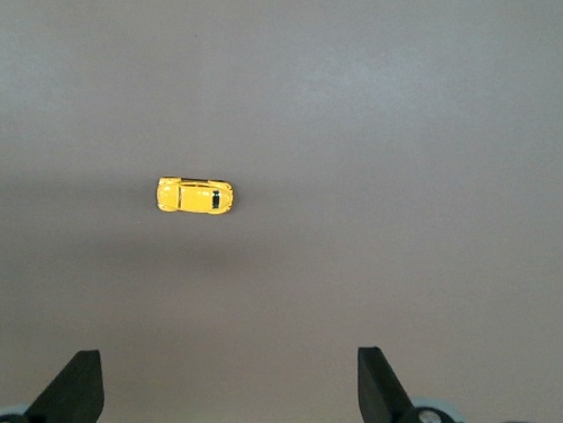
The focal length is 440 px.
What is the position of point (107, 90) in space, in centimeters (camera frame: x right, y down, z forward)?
(-24.5, -17.0, 59.3)

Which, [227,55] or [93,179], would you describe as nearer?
[227,55]

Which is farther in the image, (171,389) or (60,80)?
(171,389)

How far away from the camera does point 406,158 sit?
0.602m

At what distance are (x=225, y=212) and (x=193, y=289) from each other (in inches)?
5.41

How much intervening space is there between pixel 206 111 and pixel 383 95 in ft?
0.797

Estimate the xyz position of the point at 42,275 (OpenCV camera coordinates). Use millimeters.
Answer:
(-367, 97, 648)

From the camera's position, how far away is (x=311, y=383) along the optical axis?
0.674 meters

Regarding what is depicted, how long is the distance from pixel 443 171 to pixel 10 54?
0.628 metres

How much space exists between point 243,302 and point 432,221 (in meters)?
0.295

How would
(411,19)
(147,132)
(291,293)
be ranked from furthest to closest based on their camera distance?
(291,293) → (147,132) → (411,19)

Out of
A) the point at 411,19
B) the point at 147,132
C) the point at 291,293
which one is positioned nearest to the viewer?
the point at 411,19

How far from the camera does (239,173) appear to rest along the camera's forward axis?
2.011ft

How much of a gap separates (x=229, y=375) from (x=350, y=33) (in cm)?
52.7

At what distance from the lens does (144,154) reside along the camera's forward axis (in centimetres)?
61.0

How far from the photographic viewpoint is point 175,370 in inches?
26.58

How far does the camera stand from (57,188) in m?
0.622

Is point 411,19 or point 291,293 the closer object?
point 411,19

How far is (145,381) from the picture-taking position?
2.233 ft

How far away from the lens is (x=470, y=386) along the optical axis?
66.7 cm

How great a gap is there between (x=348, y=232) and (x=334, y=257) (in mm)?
42

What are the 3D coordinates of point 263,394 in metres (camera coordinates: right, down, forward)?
(-0.029, 0.282, 0.680)

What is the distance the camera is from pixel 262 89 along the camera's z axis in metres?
0.588
